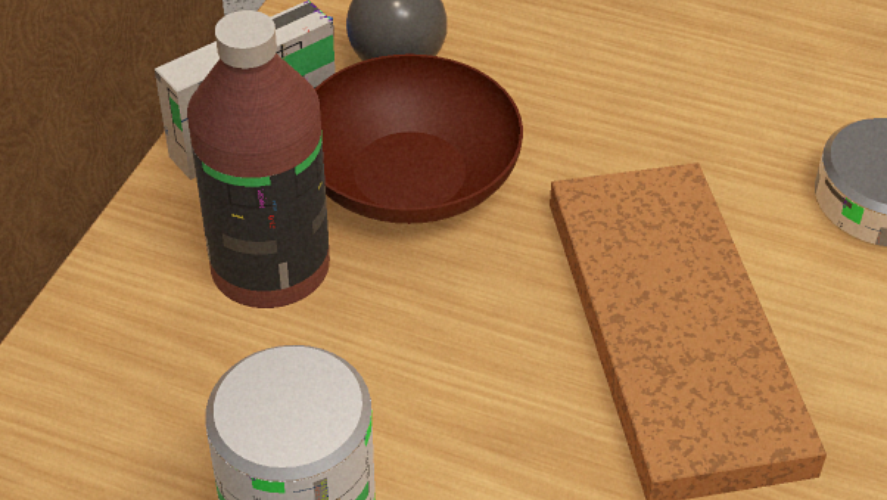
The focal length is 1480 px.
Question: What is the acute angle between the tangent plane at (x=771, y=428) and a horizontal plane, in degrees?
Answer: 0°

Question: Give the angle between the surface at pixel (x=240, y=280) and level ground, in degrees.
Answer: 90°

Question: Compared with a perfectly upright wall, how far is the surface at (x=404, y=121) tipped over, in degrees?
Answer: 62°

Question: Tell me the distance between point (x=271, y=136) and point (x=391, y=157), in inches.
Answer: 7.0in

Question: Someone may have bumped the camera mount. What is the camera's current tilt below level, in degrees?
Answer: 48°

